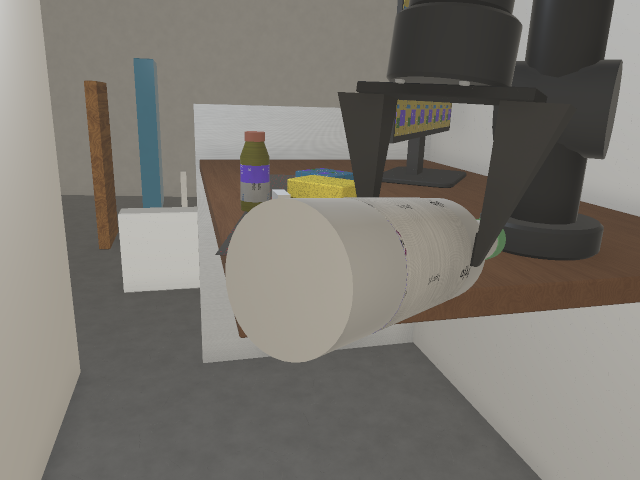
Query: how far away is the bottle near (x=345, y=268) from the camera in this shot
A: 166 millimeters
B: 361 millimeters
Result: A
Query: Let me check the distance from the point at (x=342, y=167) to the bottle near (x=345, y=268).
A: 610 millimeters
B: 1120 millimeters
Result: B
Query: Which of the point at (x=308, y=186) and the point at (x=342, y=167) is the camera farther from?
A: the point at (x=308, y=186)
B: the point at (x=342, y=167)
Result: B
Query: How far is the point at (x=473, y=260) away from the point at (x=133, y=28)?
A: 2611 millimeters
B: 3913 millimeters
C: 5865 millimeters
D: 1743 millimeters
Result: B
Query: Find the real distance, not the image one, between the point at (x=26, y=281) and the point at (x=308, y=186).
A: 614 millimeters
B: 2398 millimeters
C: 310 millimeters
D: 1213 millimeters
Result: A
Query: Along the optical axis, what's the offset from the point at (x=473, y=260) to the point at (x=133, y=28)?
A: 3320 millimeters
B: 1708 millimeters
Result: A
